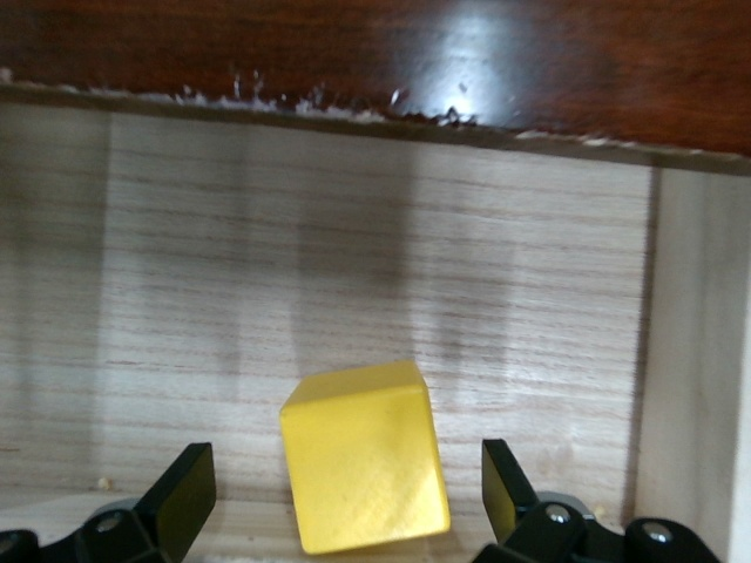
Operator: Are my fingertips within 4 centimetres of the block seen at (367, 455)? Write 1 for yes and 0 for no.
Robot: 1
